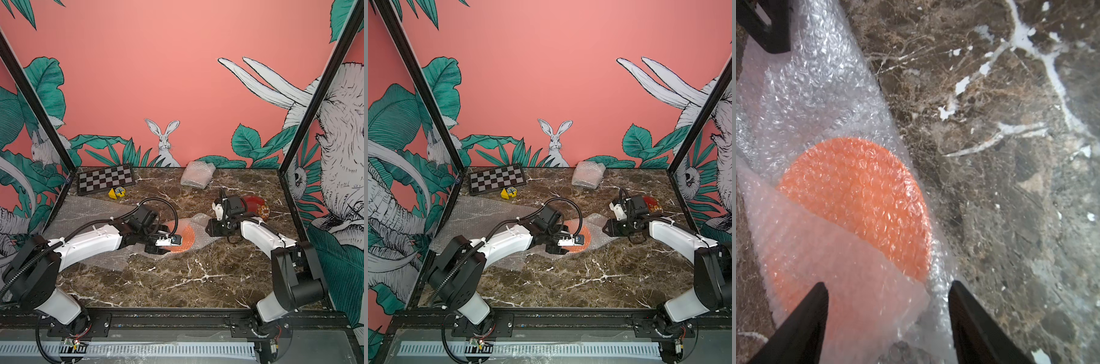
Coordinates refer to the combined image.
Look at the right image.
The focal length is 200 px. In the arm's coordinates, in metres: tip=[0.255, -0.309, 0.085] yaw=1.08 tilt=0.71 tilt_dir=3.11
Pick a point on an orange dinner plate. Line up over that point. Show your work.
Orange dinner plate: at (859, 195)
Going straight down, the gripper lands at: (913, 266)
Offset right in the image ≈ -0.040 m
Offset up in the image ≈ 0.045 m
Image right, in the arm's axes = (cos(yaw), sin(yaw)) = (cos(1.08), sin(1.08)) = (0.471, 0.882)
Image up, in the arm's axes = (-sin(yaw), cos(yaw)) = (-0.882, 0.471)
Move = offset right × image right + offset up × image up = -0.040 × (0.471, 0.882) + 0.045 × (-0.882, 0.471) = (-0.059, -0.014) m
Goal = tip + move = (0.255, -0.309) + (-0.059, -0.014) = (0.196, -0.323) m
Length of the move = √((-0.059)² + (-0.014)²) = 0.061 m
Lined up to begin with (within 0.02 m)? 0.061 ≥ 0.02, so no
